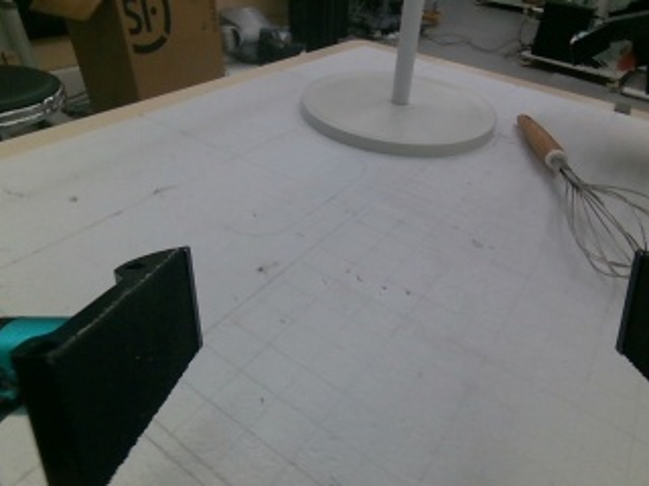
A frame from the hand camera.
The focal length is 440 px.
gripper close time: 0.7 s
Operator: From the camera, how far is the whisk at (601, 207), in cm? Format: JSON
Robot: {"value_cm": 35.0}
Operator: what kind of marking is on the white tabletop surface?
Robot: it has faint grid lines along with some small dark specks and scuffs.
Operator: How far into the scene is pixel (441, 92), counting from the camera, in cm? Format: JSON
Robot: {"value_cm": 50.7}
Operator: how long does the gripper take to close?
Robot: the gripper takes 0.7 s to close.
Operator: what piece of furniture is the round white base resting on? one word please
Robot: table
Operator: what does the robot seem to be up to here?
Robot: it looks like the open gripper is over a table, maybe getting ready to pick up the whisk.
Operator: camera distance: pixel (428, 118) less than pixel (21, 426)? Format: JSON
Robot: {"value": false}
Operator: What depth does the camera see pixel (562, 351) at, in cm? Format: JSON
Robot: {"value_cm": 22.9}
